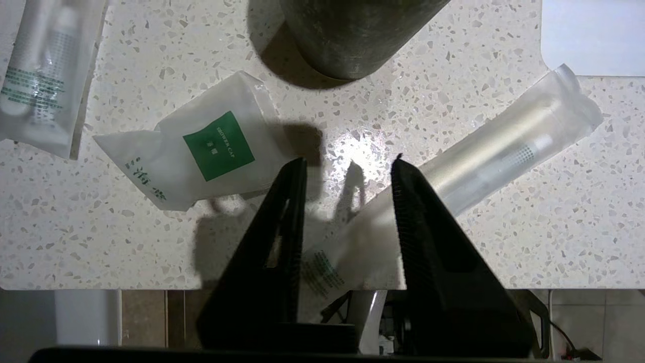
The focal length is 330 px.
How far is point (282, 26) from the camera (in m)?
0.185
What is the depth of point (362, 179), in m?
0.190
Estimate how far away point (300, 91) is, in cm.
18.7
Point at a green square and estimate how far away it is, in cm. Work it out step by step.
Location: (218, 145)
Endpoints: (195, 160), (243, 135)
Span in the image = √((243 - 195)² + (160 - 135)²) = 54 px
True span ≈ 2.7 cm
Distance = focal length · true span / span in the image = 330 · 2.7 / 54 = 16.5 cm
